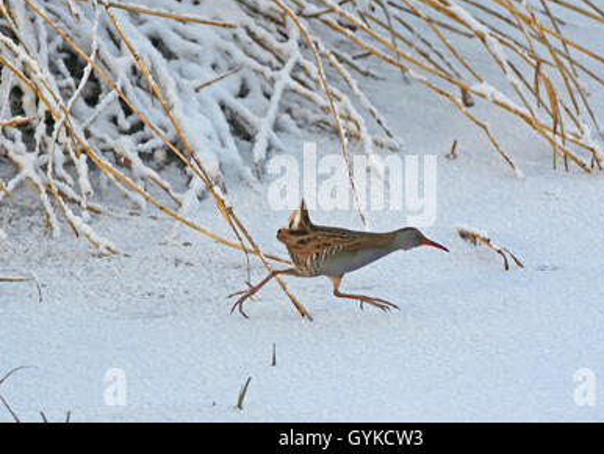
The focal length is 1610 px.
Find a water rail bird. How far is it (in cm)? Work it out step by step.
Pixel: (335, 254)
Edge pixels: (227, 296), (445, 248)
Size in pixels = sqrt((445 - 227)^2 + (296 - 248)^2) = 223 px
Actual size: about 27.3 cm
Depth = focal length * actual size / size in pixels = 1610 * 27.3 / 223 = 197.1 cm
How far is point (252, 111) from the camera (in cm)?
274.7
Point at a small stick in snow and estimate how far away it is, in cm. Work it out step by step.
Pixel: (490, 245)
Edge pixels: (459, 229), (523, 266)
Size in pixels = sqrt((523 - 459)^2 + (266 - 229)^2) = 74 px
Actual size: about 10.7 cm
Depth = focal length * actual size / size in pixels = 1610 * 10.7 / 74 = 232.8 cm
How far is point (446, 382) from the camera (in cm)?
190.7
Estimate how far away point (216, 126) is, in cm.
260.7
